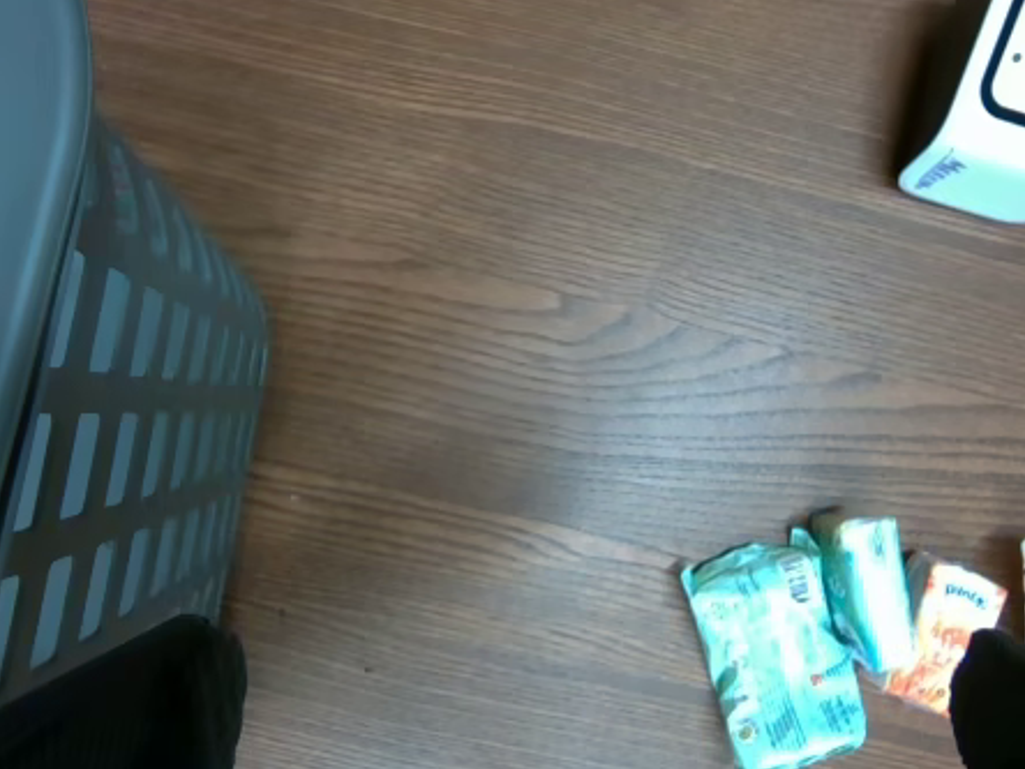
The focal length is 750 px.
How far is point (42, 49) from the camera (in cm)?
12.2
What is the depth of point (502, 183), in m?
0.407
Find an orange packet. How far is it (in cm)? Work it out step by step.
Position in the image: (959, 599)
Edges: (908, 701), (961, 568)
Size in the image = √((961 − 908)² + (701 − 568)²) = 143 px
Real size ≈ 7.6 cm
Depth = focal length × real size / size in the image = 750 × 7.6 / 143 = 39.9 cm
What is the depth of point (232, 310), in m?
0.297
